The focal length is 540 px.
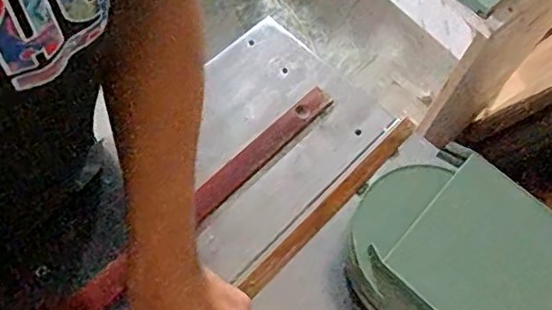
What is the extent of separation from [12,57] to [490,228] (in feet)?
1.420

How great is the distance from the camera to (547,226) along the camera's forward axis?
0.502m

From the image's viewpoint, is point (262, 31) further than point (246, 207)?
Yes

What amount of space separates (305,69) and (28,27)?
1.453 ft

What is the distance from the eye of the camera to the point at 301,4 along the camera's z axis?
1.815 metres

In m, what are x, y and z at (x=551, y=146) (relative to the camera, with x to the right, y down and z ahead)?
(0.724, -0.026, 1.434)

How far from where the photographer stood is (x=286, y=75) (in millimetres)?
676

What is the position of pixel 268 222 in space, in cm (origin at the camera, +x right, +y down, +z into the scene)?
(-0.8, 7.1, 60.1)

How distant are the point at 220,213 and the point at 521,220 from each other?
302 millimetres

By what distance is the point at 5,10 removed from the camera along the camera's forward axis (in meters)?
0.251

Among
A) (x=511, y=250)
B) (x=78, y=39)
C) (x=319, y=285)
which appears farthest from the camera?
(x=319, y=285)

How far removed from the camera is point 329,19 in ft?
5.928

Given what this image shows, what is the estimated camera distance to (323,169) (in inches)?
24.56

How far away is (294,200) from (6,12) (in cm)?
40.8

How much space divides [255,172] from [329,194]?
0.089 meters

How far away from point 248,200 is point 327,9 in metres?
1.331

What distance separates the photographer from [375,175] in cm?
61.8

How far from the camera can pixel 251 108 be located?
26.05 inches

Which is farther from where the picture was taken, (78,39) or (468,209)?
(468,209)

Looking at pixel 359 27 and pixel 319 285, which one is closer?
pixel 319 285

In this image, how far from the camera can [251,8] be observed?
1.889 m

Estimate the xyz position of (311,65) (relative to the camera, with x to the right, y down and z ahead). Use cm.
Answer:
(4.5, -11.6, 68.1)

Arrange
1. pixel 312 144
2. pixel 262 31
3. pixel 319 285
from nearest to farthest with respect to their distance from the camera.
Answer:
1. pixel 319 285
2. pixel 312 144
3. pixel 262 31
